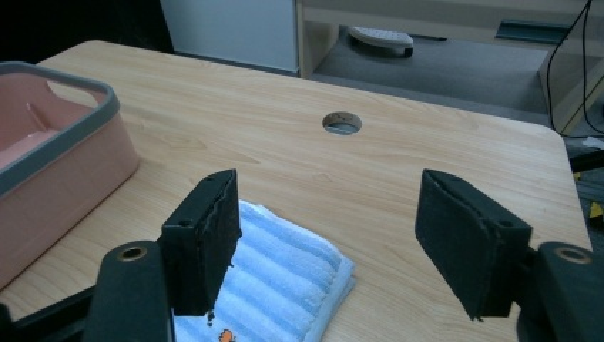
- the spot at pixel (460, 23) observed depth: 114.5 centimeters
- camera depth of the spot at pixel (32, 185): 23.7 centimeters
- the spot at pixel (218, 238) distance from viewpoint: 7.8 centimeters
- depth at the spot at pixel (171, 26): 155.8 centimeters
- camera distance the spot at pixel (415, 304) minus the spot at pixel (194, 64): -28.5 centimeters
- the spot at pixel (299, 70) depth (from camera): 151.9 centimeters
